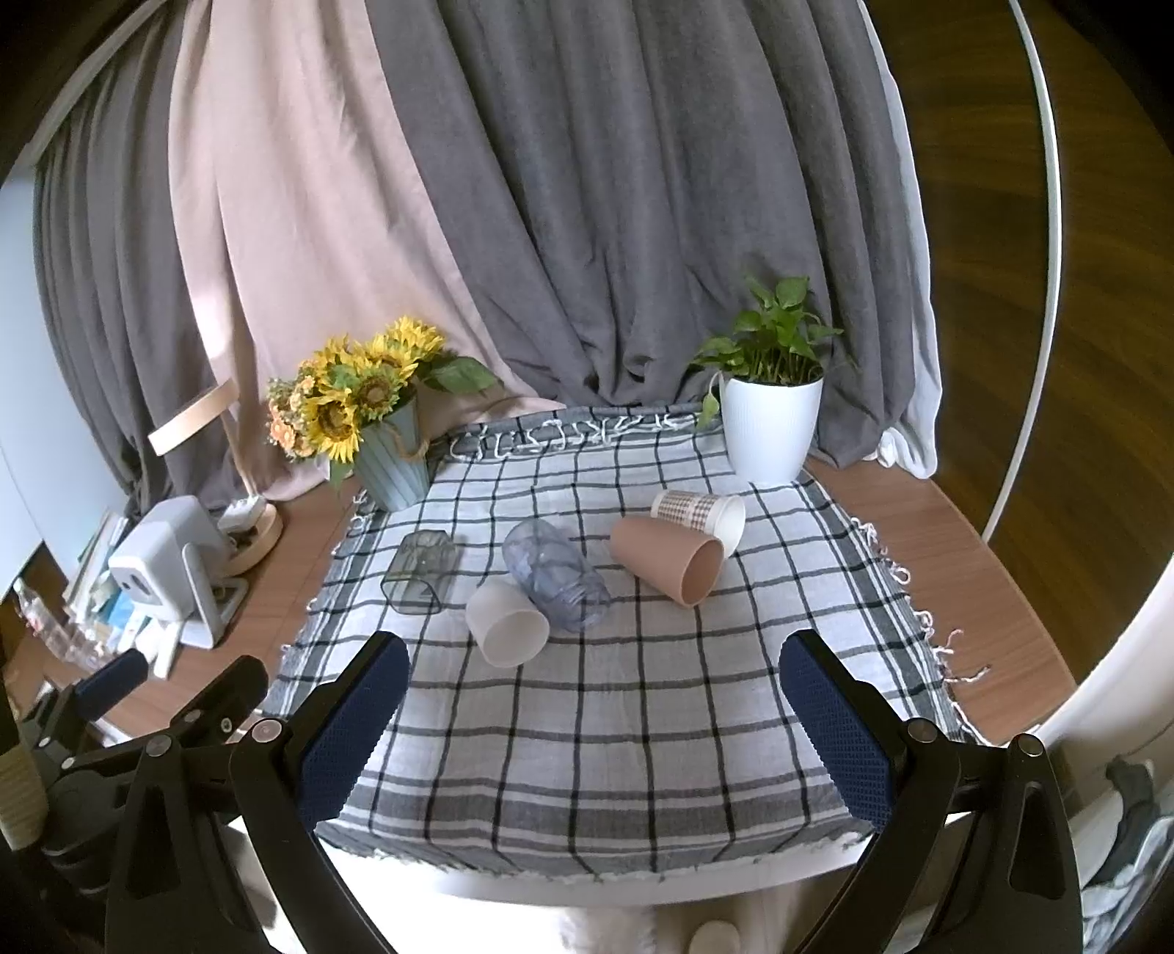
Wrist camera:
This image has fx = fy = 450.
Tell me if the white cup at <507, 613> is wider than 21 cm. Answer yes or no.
no
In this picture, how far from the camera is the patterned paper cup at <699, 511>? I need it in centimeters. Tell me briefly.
In camera coordinates, the patterned paper cup at <699, 511> has a depth of 47.4 cm.
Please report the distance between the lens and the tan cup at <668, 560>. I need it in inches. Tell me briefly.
The tan cup at <668, 560> has a depth from the camera of 16.8 in.
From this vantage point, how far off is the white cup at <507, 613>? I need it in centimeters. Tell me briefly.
Looking through the camera, the white cup at <507, 613> is about 38.6 cm away.
